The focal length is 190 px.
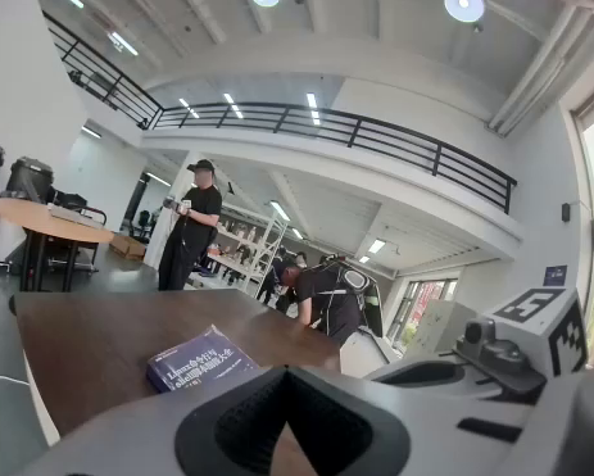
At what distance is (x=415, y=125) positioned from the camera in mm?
2779

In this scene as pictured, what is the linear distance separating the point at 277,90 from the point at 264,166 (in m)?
4.102

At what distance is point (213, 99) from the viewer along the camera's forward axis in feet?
19.945

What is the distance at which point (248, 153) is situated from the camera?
2930 mm

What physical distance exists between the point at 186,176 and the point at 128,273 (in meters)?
1.935

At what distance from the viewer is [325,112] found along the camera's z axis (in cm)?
296.5

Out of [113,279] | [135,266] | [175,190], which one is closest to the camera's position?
[113,279]

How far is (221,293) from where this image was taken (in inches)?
40.81

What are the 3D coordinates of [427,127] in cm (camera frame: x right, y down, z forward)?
(211.2, -184.5, 271.8)

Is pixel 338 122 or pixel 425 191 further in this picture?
pixel 338 122

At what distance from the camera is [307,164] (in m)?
2.668

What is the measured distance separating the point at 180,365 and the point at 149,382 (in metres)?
0.073

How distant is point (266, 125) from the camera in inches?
131.84

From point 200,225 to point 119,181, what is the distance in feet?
16.328

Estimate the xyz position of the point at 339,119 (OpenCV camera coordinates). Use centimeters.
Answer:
(69.2, -192.2, 296.4)

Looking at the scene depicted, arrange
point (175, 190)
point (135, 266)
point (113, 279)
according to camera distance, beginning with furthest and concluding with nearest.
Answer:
point (175, 190) > point (135, 266) > point (113, 279)

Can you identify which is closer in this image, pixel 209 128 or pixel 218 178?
pixel 209 128

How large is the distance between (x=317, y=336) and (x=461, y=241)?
332.1cm

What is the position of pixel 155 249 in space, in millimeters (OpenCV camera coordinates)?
(-2491, 135, 2945)

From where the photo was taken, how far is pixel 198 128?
3.265m

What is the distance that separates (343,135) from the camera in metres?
2.867

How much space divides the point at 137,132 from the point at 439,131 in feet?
20.646

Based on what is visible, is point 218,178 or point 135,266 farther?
point 218,178
